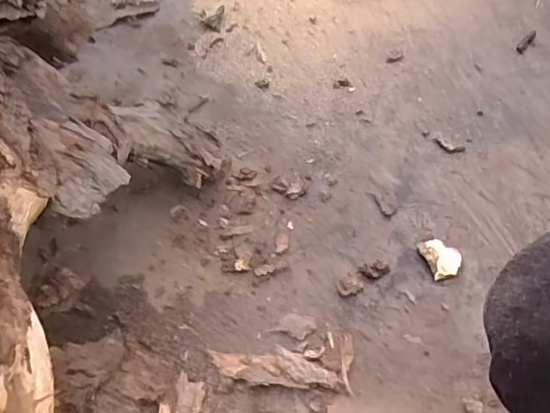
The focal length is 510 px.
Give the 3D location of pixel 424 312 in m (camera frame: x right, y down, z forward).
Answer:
(0.209, 0.148, 0.718)

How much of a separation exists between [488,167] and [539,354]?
1.964ft

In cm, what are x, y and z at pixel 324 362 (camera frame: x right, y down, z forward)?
(6.4, 20.5, 67.5)

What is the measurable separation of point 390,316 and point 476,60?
1.883 feet

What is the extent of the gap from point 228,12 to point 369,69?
37.1 centimetres

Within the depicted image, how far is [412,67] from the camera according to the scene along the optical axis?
102.8 cm

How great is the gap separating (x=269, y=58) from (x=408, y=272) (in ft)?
1.80

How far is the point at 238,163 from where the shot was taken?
0.90m

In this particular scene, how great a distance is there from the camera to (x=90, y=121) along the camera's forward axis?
683 millimetres

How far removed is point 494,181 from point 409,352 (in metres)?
0.34

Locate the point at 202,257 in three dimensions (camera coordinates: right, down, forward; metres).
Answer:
(-0.115, 0.081, 0.807)

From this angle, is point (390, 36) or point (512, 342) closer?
point (512, 342)

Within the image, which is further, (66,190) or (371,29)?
(371,29)

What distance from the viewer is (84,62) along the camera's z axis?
1.09 m

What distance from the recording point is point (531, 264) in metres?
0.35

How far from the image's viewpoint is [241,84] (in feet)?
3.40

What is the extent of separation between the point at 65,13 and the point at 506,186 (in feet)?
2.58

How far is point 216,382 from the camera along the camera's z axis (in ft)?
2.25

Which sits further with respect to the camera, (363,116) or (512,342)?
(363,116)

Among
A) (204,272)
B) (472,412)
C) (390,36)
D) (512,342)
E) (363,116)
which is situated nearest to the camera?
(512,342)

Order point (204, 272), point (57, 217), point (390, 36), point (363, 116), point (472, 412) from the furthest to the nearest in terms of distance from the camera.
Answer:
point (390, 36)
point (363, 116)
point (204, 272)
point (472, 412)
point (57, 217)

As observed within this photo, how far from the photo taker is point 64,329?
752 millimetres

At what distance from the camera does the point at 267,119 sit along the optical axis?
97.0 cm
